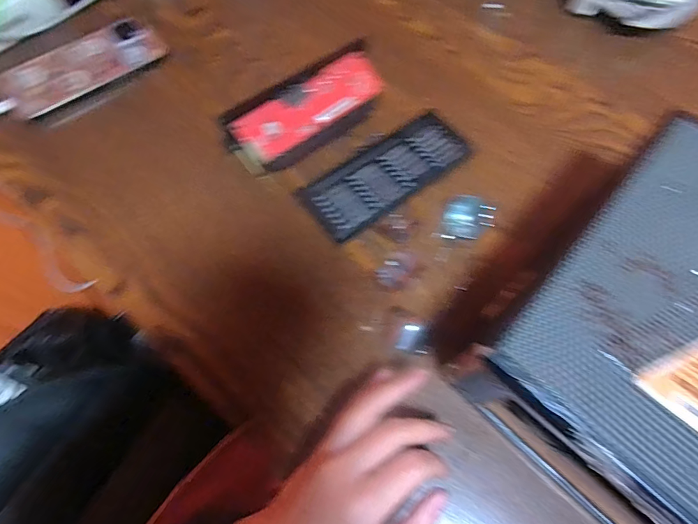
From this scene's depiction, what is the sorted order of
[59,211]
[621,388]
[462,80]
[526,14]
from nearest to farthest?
[621,388] < [59,211] < [462,80] < [526,14]

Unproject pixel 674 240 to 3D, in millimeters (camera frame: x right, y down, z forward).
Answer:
(194, -13, 238)

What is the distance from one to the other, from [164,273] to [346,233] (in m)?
0.147

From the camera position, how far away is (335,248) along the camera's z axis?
1.109 ft

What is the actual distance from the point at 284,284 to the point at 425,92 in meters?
0.232

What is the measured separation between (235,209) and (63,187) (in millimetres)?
158

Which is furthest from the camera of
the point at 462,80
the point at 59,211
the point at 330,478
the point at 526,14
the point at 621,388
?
the point at 526,14

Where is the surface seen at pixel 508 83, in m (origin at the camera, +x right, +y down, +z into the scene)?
(0.163, -0.182, 0.409)

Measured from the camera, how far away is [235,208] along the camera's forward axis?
1.160 feet

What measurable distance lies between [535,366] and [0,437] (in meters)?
0.538

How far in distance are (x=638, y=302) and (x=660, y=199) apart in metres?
0.072

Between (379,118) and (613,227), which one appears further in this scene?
(379,118)

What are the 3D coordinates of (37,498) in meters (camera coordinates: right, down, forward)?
(-0.329, 0.250, 0.455)

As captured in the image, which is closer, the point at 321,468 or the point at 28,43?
the point at 321,468

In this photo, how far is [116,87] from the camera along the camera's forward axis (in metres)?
0.407

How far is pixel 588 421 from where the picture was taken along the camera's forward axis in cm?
20.0

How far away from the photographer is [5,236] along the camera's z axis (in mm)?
724

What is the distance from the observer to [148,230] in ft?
1.137

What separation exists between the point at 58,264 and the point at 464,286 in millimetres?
452

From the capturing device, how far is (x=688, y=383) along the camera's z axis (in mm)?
207

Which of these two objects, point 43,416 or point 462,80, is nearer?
point 462,80

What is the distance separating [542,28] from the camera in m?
0.449

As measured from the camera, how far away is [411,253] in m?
0.336
